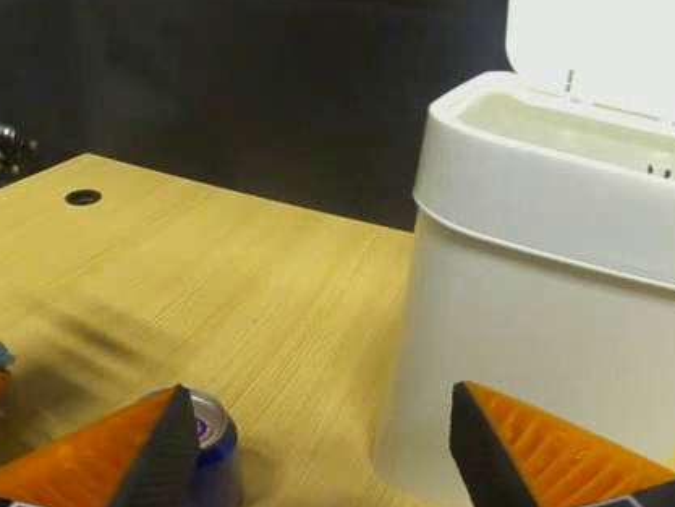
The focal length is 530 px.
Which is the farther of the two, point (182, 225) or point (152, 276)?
point (182, 225)

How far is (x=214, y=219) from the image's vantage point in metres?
0.612

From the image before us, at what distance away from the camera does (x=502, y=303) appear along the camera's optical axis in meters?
0.200

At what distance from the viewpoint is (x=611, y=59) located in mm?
278

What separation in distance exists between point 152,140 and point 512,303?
615mm

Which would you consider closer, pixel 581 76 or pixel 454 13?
pixel 581 76

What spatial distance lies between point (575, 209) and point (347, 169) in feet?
1.460

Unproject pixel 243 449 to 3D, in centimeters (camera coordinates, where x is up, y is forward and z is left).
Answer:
(-15.7, 33.7, 6.3)

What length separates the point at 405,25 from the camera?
17.51 inches

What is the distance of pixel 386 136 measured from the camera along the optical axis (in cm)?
54.6

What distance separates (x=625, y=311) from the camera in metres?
0.180

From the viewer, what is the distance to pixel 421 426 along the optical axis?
0.868 feet

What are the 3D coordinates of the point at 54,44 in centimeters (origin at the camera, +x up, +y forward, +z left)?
(31.2, 58.5, 39.2)

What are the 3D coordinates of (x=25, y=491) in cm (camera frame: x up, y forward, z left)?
(-6.4, 8.9, 6.7)

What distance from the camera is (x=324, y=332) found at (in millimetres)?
454

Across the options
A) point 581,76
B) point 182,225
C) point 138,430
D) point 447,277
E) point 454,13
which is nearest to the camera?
point 138,430

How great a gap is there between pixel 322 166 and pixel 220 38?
208 millimetres

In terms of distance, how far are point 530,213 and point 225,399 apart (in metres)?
0.288

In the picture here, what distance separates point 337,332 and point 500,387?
0.798 ft

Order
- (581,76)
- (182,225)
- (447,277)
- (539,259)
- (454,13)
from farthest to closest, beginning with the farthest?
(182,225) → (454,13) → (581,76) → (447,277) → (539,259)

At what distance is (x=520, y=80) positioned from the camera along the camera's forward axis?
308mm

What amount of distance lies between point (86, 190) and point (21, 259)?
0.609 ft
